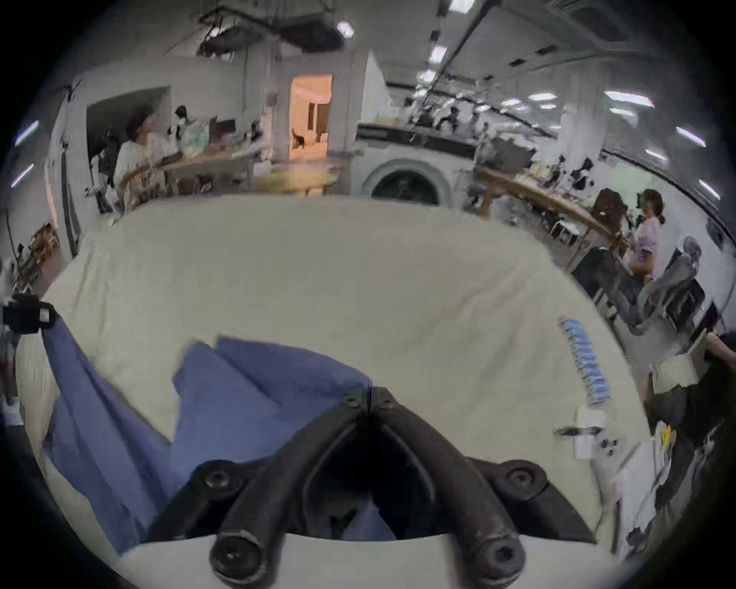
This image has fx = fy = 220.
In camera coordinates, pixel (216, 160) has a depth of 69.4 centimeters.
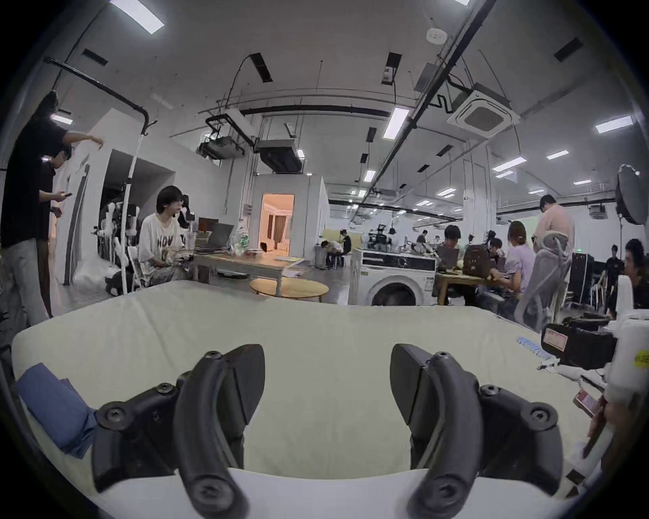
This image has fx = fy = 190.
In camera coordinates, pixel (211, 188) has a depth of 494.0 centimeters.
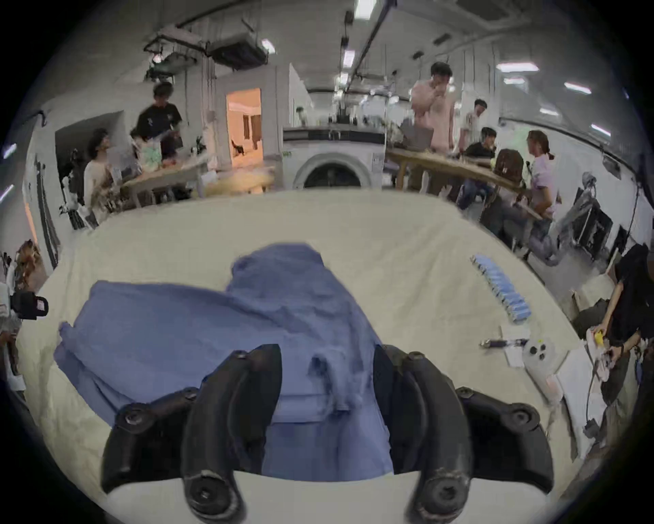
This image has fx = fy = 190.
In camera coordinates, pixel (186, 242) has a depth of 43.8 centimeters.
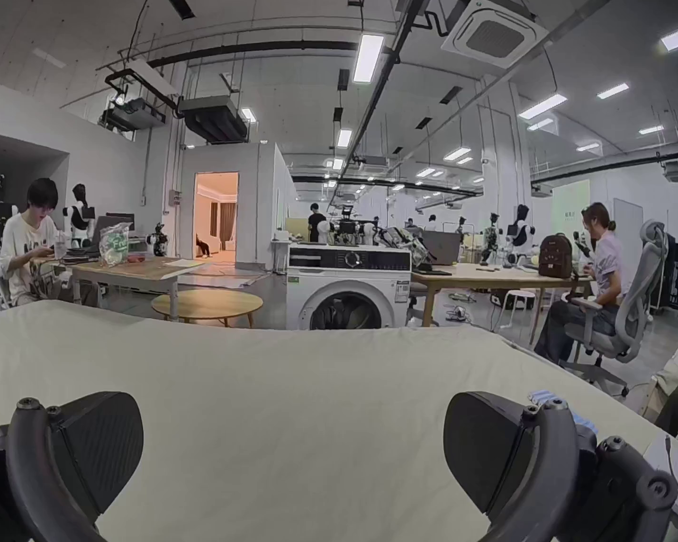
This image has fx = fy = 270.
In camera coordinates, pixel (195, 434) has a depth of 33.9 centimeters.
